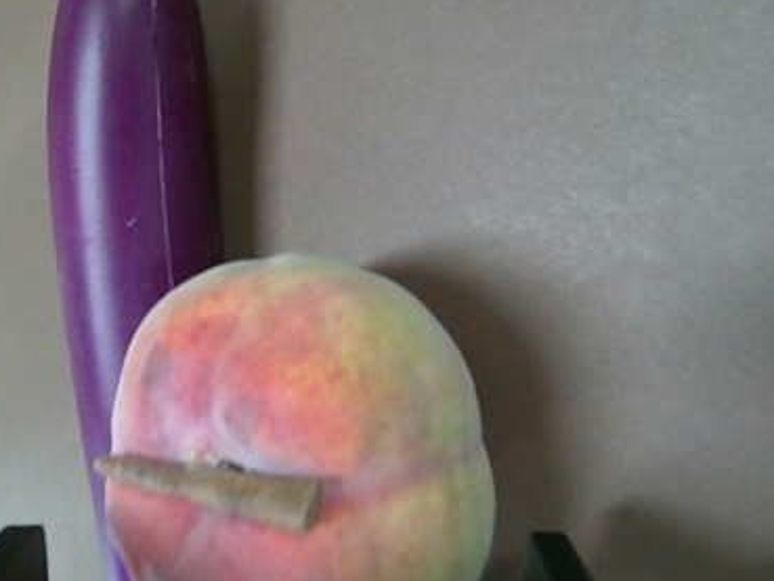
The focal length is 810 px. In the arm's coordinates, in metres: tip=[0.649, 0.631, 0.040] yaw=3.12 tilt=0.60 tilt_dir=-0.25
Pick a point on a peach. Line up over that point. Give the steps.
Peach: pixel (296, 370)
Spot straight below the gripper: (293, 548)
Error right in the image ≈ 0.013 m
Error up in the image ≈ 0.038 m
Image right, in the arm's axes = (cos(yaw), sin(yaw)) = (cos(3.12), sin(3.12)) = (-1.000, 0.022)
Image up, in the arm's axes = (-sin(yaw), cos(yaw)) = (-0.022, -1.000)
Move = error right · image right + error up · image up = 0.013 · (-1.000, 0.022) + 0.038 · (-0.022, -1.000) = (-0.014, -0.038) m
Goal = tip + move = (0.649, 0.631) + (-0.014, -0.038) = (0.635, 0.593) m
Distance to move = √((-0.014)² + (-0.038)²) = 0.040 m
Lined up already (within 0.02 m)? 0.040 ≥ 0.02, so no
